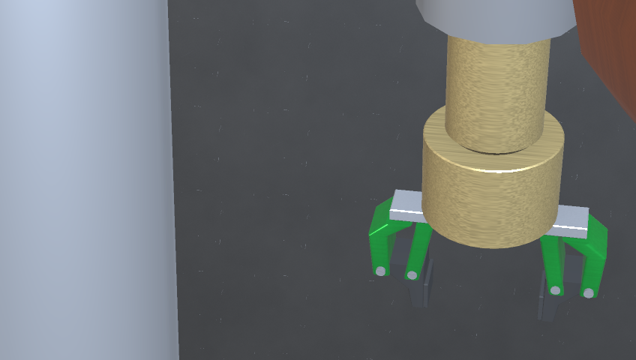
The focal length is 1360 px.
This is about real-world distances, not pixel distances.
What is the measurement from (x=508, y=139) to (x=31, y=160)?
306 mm

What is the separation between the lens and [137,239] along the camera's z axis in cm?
32.9

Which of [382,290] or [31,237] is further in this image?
[382,290]

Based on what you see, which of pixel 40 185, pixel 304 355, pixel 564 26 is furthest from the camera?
pixel 304 355

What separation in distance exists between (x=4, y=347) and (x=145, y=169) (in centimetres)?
5.3

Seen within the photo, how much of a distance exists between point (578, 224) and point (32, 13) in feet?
1.202

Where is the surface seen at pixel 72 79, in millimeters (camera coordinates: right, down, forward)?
(-55, -23, 304)

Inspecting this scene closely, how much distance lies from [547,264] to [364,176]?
12.58 inches

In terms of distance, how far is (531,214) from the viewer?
59.0 centimetres

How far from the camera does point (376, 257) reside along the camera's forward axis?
63.6 centimetres

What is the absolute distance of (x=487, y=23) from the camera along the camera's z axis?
530 millimetres

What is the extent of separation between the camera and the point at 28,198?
31.0cm

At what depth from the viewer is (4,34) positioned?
29.6 centimetres

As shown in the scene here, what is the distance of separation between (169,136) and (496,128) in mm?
257

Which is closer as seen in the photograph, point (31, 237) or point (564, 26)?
point (31, 237)

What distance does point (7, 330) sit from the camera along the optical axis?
320mm

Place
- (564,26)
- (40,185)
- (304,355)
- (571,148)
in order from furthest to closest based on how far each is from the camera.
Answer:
(304,355), (571,148), (564,26), (40,185)

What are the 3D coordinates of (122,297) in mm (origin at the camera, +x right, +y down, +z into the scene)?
(-47, 28, 328)

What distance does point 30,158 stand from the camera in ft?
1.006

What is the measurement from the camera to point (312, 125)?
0.918 meters

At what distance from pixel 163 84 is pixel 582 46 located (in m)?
0.101

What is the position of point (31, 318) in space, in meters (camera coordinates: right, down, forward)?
(-0.067, 0.033, 0.320)
